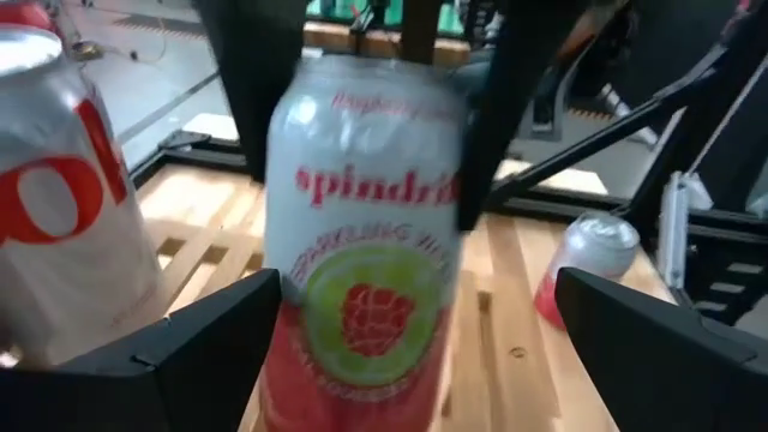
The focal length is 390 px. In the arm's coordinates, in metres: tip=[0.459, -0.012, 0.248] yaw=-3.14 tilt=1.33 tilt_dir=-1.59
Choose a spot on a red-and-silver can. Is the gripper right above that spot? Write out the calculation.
Red-and-silver can: pixel (601, 239)
Spot straight below the gripper: (422, 287)
Offset right in the image ≈ 0.201 m
Offset up in the image ≈ 0.209 m
Image right, in the arm's axes = (cos(yaw), sin(yaw)) = (cos(-3.14), sin(-3.14)) = (-1.000, -0.002)
Image up, in the arm's axes = (-sin(yaw), cos(yaw)) = (0.002, -1.000)
Move = offset right * image right + offset up * image up = 0.201 * (-1.000, -0.002) + 0.209 * (0.002, -1.000) = (-0.201, -0.209) m
Target = tip + move = (0.459, -0.012) + (-0.201, -0.209) = (0.258, -0.221) m
Length of the move = sqrt((-0.201)^2 + (-0.209)^2) = 0.290 m
Lined up (within 0.02 m)? 0.290 >= 0.02, so no
